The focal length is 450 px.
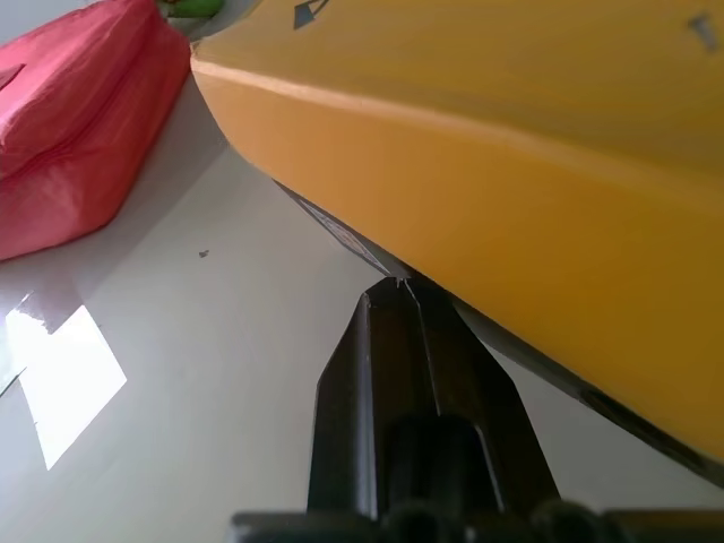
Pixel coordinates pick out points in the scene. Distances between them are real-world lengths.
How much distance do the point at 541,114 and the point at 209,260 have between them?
13.1 cm

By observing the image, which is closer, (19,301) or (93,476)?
(93,476)

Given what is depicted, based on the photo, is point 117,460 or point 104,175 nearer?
point 117,460

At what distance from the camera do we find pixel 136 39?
23.8 cm

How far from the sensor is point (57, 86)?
19.1 centimetres

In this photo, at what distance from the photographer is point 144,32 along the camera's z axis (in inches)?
9.67

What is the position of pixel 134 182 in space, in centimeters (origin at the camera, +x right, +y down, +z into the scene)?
(-11.3, -4.5, 22.0)

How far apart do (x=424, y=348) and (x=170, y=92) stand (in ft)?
0.795

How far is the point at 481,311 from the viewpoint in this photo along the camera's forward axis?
2.60 inches

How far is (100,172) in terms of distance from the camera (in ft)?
0.665

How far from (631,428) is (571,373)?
1.2 centimetres

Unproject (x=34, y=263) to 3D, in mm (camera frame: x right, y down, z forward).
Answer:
(-157, -5, 212)

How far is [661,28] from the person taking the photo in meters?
0.047

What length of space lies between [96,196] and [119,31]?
0.098 m

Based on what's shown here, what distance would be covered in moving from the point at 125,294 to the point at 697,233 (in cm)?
17.6

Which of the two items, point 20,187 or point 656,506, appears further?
point 20,187

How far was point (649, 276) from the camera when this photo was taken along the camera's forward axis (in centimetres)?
4.3

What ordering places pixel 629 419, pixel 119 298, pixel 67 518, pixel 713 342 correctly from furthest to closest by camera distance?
pixel 119 298 → pixel 67 518 → pixel 629 419 → pixel 713 342

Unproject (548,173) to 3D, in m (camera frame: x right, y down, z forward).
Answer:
(0.019, -0.010, 0.046)

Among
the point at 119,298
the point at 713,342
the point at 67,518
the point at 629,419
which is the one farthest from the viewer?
the point at 119,298

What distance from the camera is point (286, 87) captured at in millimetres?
72

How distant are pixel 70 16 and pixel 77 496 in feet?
0.962

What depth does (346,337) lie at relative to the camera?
75 millimetres
